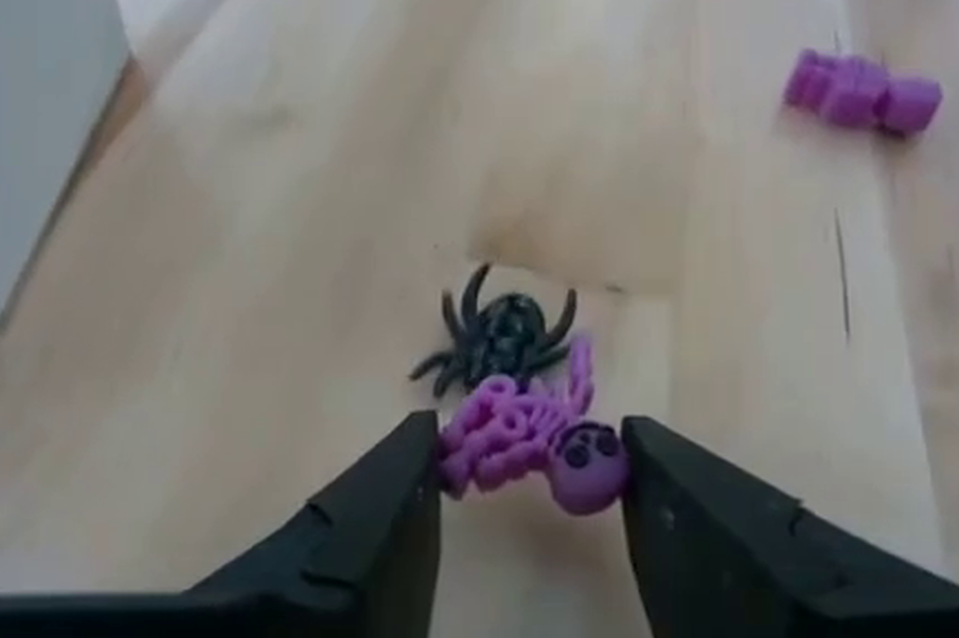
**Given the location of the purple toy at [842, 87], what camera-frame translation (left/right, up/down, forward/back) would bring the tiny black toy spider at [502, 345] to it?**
right: 8.5 cm, then up: 6.1 cm, then forward: 4.1 cm

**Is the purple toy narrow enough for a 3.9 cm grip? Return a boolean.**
true

